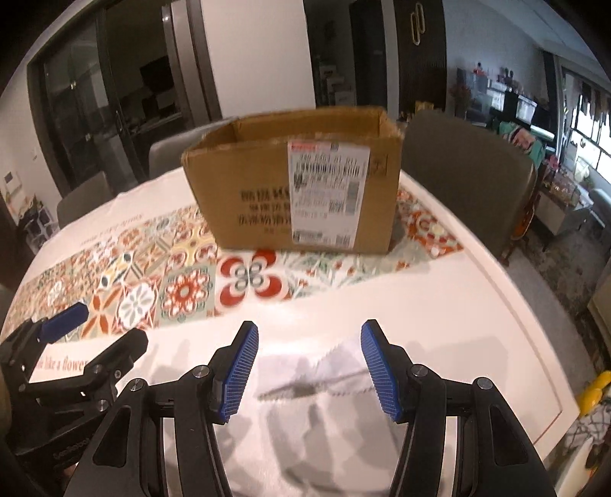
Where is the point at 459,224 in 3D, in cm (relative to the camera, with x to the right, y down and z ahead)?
(22.8, -5.9, 30.0)

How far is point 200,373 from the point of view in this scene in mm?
74

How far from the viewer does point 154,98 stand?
234.0cm

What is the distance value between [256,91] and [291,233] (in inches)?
52.39

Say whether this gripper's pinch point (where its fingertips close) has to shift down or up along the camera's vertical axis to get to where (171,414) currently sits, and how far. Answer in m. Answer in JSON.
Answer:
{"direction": "down", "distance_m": 0.020}

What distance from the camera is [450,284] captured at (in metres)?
0.24

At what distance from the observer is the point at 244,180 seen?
0.23 meters

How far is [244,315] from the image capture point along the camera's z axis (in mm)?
245

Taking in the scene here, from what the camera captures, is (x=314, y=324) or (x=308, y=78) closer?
(x=314, y=324)

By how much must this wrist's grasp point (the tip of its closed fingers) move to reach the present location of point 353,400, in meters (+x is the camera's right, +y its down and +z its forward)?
(0.037, 0.079, 0.044)

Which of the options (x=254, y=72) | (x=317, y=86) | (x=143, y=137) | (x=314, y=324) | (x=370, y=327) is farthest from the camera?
(x=317, y=86)

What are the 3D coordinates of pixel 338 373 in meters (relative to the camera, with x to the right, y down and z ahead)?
(0.025, 0.095, 0.187)

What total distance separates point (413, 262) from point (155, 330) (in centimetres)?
32.9

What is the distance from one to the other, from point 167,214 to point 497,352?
592mm

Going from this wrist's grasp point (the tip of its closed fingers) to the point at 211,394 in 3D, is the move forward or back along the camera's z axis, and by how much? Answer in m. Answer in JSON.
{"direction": "back", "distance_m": 0.061}

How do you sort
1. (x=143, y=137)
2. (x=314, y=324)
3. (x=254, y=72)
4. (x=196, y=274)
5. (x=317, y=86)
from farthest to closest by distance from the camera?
(x=317, y=86)
(x=143, y=137)
(x=254, y=72)
(x=196, y=274)
(x=314, y=324)

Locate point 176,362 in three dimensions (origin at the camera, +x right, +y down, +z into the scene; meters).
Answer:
(-0.142, 0.106, 0.208)

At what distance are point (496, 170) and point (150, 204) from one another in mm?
754

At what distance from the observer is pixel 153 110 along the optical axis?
2.47m

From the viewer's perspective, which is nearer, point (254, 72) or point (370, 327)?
point (370, 327)

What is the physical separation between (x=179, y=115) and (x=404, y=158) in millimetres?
3318

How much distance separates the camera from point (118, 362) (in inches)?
3.56

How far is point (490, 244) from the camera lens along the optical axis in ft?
1.01

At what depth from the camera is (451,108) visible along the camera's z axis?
1.94 m

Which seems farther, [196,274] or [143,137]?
[143,137]

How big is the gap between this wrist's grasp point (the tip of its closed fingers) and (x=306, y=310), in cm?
11.3

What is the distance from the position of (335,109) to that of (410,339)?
0.30 metres
